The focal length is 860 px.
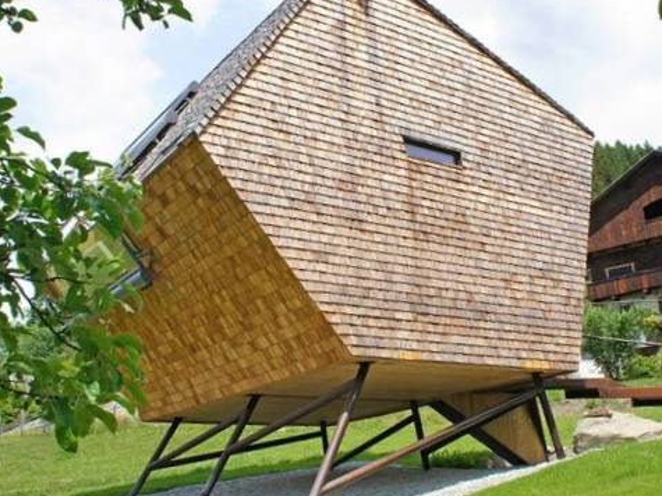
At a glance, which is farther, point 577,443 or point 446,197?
point 577,443

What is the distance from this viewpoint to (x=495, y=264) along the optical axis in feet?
37.7

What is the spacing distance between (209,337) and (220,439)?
1339cm

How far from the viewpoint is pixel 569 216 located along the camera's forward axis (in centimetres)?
1281

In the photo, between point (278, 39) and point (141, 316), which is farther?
point (141, 316)

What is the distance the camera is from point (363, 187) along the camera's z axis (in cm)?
1053

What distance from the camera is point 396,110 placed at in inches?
445

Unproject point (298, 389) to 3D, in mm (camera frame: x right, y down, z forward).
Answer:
(-451, 1998, 12142)

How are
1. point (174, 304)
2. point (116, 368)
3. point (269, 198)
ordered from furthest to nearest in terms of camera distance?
point (174, 304)
point (269, 198)
point (116, 368)

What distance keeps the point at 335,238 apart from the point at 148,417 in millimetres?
6368

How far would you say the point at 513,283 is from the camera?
11.7 metres

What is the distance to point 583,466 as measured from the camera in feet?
34.1

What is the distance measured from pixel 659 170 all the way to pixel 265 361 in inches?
1001

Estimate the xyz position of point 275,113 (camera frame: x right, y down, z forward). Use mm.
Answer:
(-658, -1592, 10141)

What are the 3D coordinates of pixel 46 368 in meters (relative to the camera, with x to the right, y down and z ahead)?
(-0.88, 0.37, 2.67)

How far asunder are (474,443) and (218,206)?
10.6 metres

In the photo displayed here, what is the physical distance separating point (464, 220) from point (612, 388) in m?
3.54

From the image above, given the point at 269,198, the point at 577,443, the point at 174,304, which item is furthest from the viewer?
the point at 577,443

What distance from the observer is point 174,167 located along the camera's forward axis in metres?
9.93

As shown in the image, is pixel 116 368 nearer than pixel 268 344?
Yes

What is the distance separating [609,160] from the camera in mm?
62280

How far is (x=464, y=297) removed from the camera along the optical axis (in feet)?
36.1

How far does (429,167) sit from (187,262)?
133 inches
